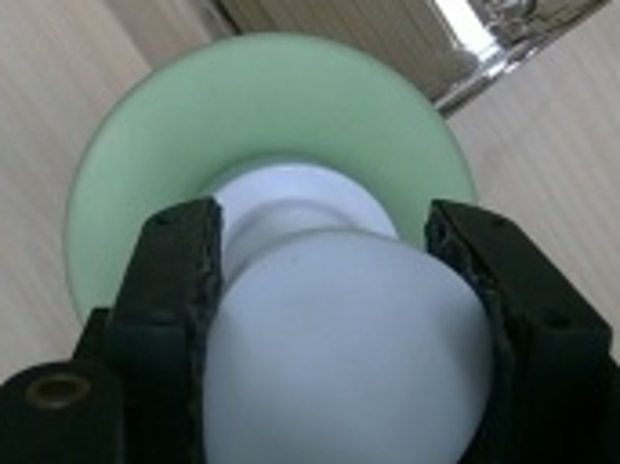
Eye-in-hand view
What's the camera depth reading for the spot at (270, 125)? 16.5 cm.
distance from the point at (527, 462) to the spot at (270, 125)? 9.8 cm.
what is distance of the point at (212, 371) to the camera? 8.7 cm.
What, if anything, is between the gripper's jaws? A smooth, rounded, whitish object is between the jaws.
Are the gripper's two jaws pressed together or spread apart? Spread apart
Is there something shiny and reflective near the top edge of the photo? Yes, there is.
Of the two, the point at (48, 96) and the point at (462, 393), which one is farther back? The point at (48, 96).
